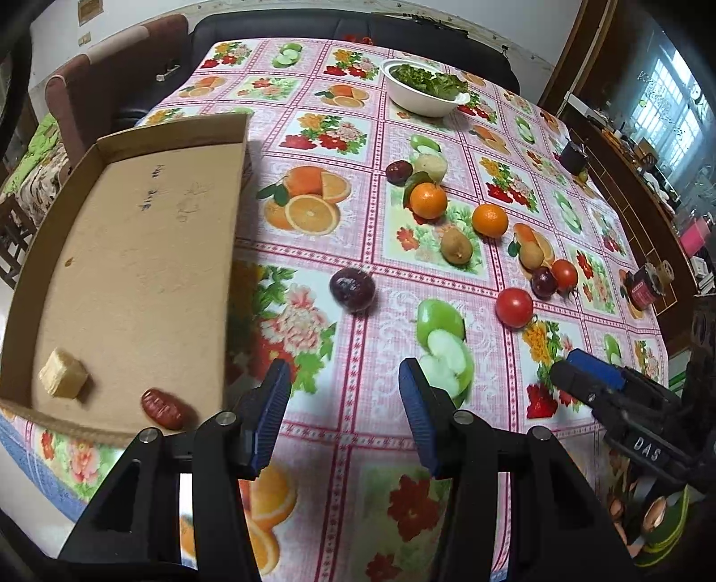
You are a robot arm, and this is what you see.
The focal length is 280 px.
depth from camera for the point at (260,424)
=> Around 3.0 in
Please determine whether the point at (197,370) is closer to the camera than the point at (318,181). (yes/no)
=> Yes
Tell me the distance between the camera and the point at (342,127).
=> Around 11.8 in
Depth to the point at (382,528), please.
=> Around 4.6 in
